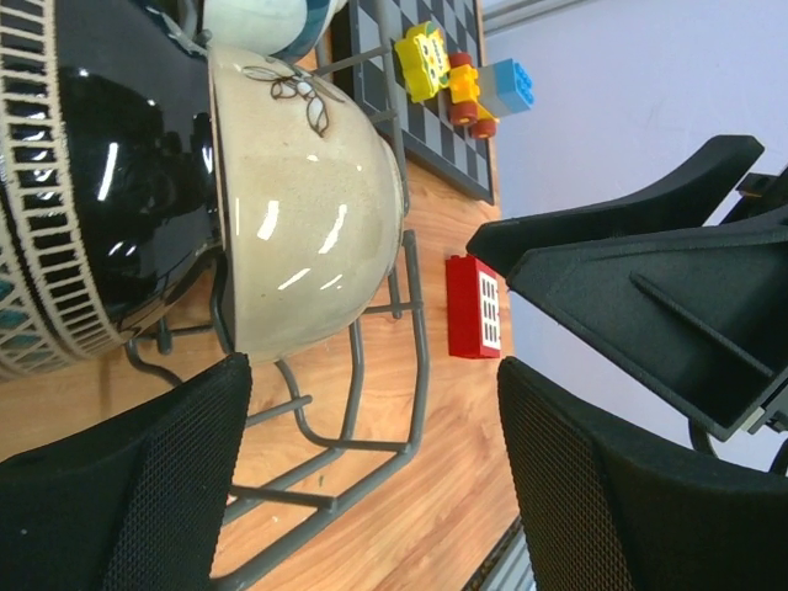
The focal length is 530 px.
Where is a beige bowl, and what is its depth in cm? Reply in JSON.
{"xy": [312, 200], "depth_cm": 15.6}
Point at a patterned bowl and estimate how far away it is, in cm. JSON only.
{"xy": [32, 230], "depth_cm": 9.5}
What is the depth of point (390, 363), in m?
0.408
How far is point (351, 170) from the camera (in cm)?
16.6
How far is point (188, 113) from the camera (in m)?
0.122
